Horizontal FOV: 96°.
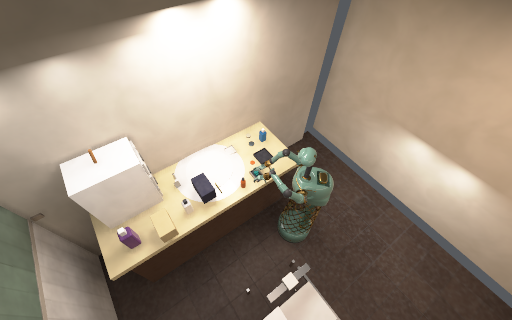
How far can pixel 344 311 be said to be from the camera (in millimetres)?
2463

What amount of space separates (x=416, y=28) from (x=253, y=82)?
62.66 inches

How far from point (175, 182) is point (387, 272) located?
2.59 metres

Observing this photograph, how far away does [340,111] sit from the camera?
3.40 meters

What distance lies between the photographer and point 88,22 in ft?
4.20

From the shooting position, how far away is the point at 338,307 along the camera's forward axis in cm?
248.3

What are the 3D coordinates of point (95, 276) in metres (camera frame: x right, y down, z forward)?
(-1.664, 1.208, 2.416)

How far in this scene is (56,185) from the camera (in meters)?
1.82

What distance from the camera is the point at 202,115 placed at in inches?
87.93

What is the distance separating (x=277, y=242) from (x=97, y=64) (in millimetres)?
2492

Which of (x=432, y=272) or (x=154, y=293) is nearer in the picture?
(x=154, y=293)

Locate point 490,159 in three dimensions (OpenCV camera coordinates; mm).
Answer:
(2181, -5, 2168)

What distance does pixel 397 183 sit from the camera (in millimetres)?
3161

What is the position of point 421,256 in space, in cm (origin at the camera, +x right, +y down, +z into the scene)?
(200.0, 116.6, 281.6)

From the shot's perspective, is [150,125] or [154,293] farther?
[154,293]

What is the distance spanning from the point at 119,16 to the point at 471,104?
9.326 ft

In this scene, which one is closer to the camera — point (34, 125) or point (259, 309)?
point (34, 125)

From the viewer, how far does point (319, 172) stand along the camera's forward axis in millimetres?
2067

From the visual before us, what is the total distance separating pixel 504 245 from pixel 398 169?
1.22 meters

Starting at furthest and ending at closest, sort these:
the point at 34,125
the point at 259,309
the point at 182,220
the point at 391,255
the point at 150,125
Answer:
the point at 391,255
the point at 259,309
the point at 182,220
the point at 150,125
the point at 34,125

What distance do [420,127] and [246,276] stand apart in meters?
2.55

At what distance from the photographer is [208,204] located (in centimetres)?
218.5

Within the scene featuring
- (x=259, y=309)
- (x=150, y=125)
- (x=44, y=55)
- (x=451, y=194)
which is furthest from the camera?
(x=451, y=194)
